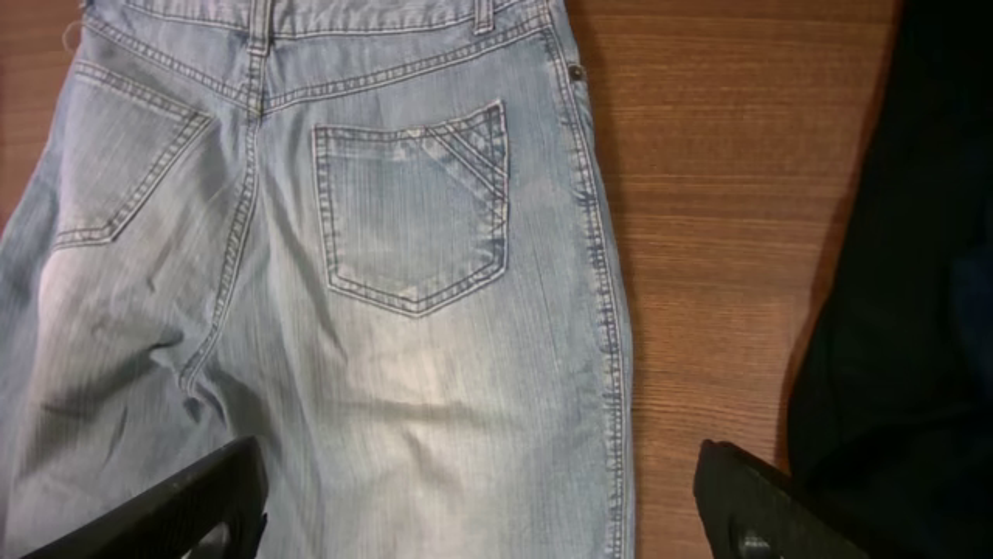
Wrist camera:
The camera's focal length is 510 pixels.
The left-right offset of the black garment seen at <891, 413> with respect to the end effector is 21 cm right.
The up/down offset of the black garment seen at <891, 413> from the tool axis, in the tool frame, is 10 cm down.
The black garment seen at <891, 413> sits 26 cm from the camera.
